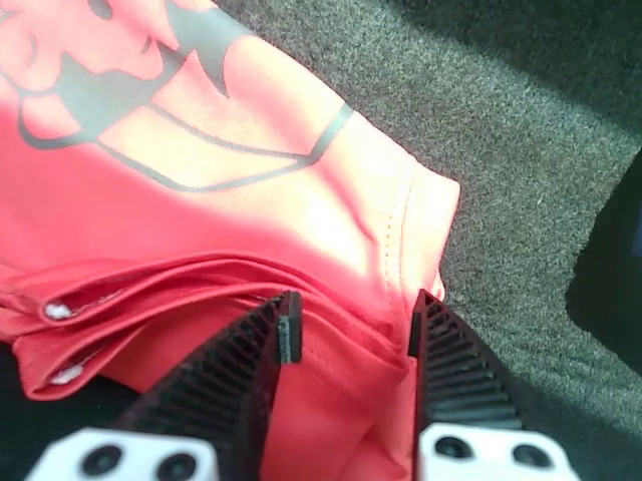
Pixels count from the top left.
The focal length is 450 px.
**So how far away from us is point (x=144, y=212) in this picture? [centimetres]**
15.1 centimetres.

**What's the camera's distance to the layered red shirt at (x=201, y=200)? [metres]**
0.150 metres.

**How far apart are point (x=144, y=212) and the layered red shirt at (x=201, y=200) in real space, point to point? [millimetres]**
19 millimetres.

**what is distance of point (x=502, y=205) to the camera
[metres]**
0.173 metres.

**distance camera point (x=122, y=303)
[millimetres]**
142 millimetres.

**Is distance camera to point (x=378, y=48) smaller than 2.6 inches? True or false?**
False.

